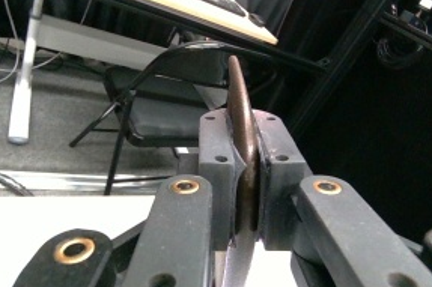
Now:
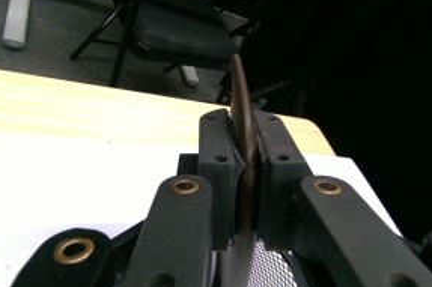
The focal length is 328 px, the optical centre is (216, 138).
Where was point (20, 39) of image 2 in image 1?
[24, 135]
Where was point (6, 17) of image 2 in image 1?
[10, 115]
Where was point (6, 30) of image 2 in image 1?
[11, 128]
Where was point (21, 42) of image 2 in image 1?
[25, 138]
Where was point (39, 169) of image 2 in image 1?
hidden
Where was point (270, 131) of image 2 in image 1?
on the gripper
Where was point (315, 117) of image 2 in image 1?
hidden
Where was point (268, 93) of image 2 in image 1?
hidden
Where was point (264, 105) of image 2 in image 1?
hidden
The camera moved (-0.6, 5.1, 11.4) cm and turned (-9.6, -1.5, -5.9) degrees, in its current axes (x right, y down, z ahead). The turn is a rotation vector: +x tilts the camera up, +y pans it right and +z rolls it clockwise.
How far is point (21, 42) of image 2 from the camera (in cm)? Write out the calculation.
In image 1: (25, 138)
Lens distortion: small
With the camera's turn undone = (25, 138) rotated by (9.6, 1.5, 5.9) degrees = (37, 64)
Disparity in y = 64 − 42 = 22 px
Pixels from centre = 64 − 138 = -74 px
Depth = (focal length × move down − pixels from centre × move ahead) ÷ disparity = (328 × 5.1 − (-74) × 11.4) ÷ 22 = (1672.8 − (-843.6)) ÷ 22 = 2516.4 ÷ 22 = 114.4 cm
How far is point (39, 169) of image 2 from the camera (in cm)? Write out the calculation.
In image 1: hidden, so can't triangulate
Estimated depth ≈ 26.1 cm
